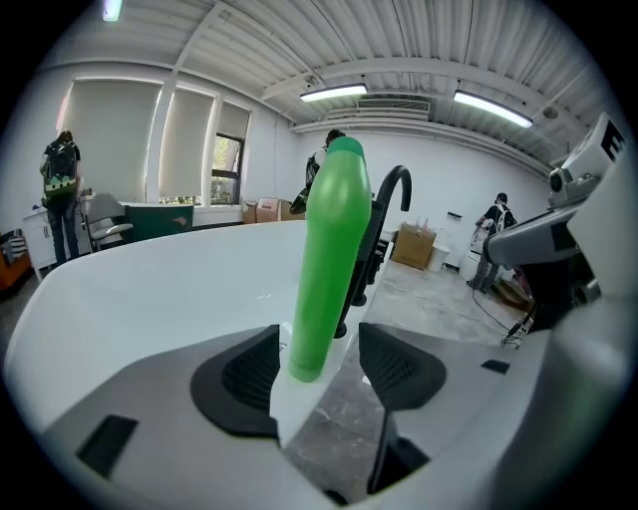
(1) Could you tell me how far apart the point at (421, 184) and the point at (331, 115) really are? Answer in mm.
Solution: 2356
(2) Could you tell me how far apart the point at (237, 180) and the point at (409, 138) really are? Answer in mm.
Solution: 3614
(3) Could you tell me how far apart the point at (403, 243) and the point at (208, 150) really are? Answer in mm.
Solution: 3679
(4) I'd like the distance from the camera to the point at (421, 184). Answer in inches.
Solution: 94.2
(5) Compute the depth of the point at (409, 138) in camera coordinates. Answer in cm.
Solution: 224.1
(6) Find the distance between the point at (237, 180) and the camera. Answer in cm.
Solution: 281.9
